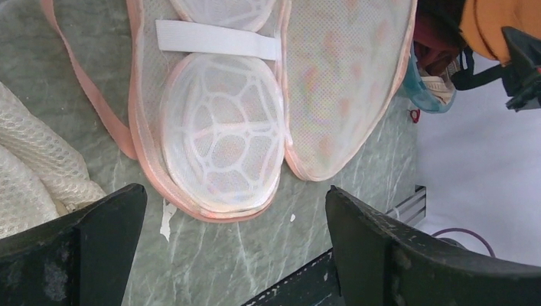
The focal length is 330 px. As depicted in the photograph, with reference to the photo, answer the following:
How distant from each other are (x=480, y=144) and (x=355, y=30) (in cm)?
46.4

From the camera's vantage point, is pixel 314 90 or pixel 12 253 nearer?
pixel 12 253

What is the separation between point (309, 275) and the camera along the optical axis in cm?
44.5

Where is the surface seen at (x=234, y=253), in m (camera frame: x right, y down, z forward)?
(-0.038, 0.104, 0.339)

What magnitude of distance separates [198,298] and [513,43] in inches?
18.86

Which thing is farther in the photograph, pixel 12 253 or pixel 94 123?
pixel 94 123

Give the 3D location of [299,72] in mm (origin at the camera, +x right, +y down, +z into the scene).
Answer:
(31, -89, 366)

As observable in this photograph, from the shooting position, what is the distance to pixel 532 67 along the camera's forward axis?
0.41 metres

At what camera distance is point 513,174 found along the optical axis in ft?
2.16

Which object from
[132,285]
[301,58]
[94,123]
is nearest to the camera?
[94,123]

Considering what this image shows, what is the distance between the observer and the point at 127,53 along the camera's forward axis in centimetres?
23.8

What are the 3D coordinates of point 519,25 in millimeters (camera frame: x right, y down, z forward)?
(318, -164, 442)

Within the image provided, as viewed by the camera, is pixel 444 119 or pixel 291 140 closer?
pixel 291 140

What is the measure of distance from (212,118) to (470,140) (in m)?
0.61

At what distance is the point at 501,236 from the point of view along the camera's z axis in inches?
27.17

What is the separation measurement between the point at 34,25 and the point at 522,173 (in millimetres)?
776

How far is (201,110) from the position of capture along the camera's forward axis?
284 millimetres

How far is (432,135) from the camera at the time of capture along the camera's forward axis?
744mm

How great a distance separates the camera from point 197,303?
0.31 m

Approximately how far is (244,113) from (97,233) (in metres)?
0.23

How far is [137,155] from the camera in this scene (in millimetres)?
230

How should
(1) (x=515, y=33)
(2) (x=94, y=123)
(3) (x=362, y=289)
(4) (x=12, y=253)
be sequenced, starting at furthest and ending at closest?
(1) (x=515, y=33) → (2) (x=94, y=123) → (3) (x=362, y=289) → (4) (x=12, y=253)
